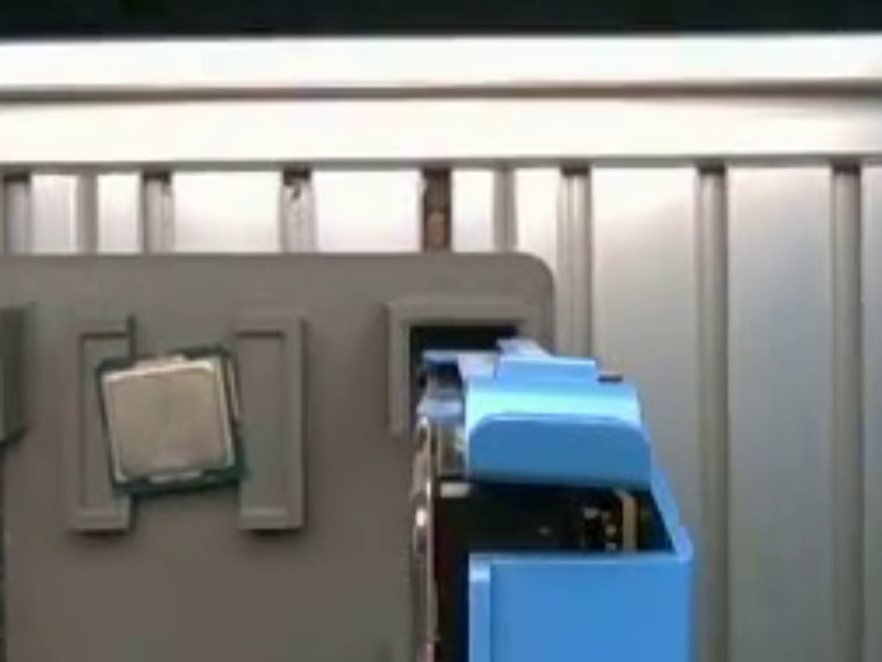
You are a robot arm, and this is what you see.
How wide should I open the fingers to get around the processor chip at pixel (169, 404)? 3.6cm.
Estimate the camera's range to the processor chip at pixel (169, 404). 37.7cm.
